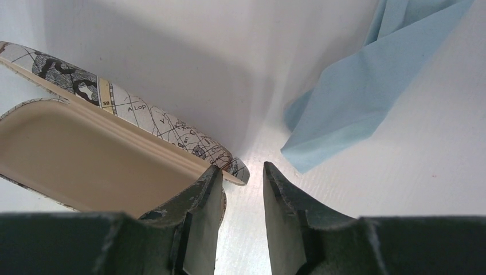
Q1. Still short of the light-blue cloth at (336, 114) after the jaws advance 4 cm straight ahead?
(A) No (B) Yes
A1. (A) No

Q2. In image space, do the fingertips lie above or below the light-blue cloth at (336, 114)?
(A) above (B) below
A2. (B) below

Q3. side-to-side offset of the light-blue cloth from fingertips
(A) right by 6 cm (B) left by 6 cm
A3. (A) right by 6 cm

